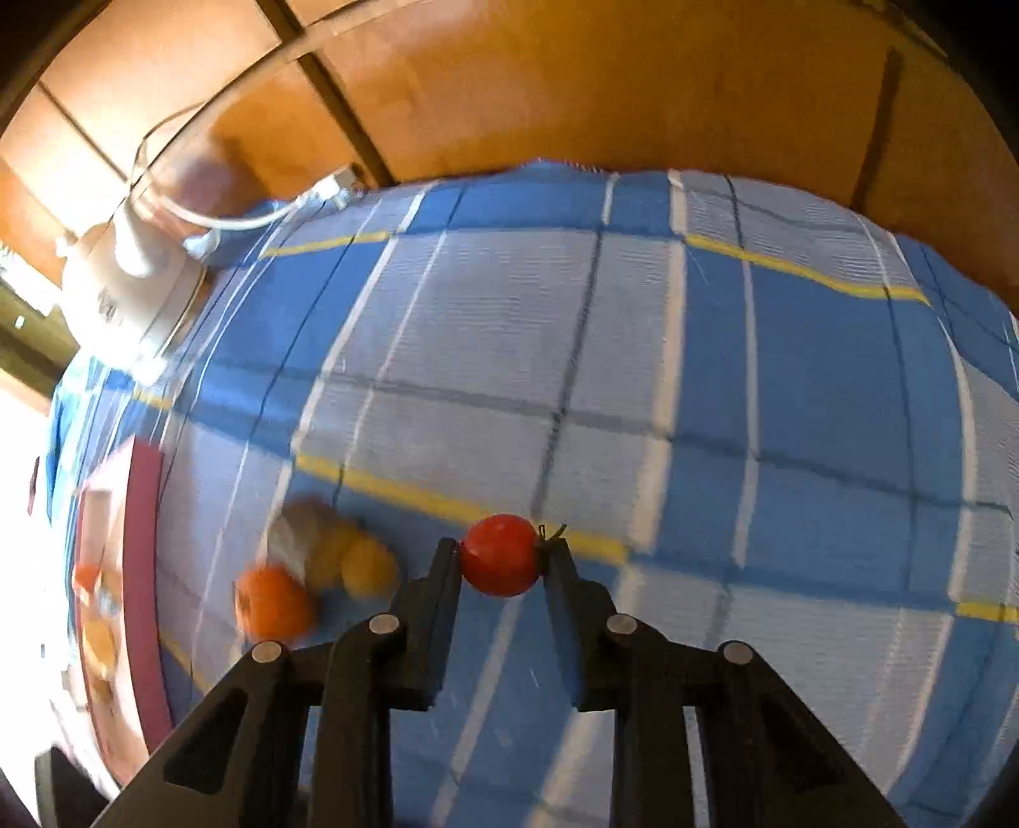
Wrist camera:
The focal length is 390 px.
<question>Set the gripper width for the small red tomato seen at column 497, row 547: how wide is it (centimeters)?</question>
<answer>Something like 2.2 centimeters.</answer>
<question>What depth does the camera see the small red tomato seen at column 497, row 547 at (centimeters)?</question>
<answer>It's about 10.8 centimeters away.</answer>
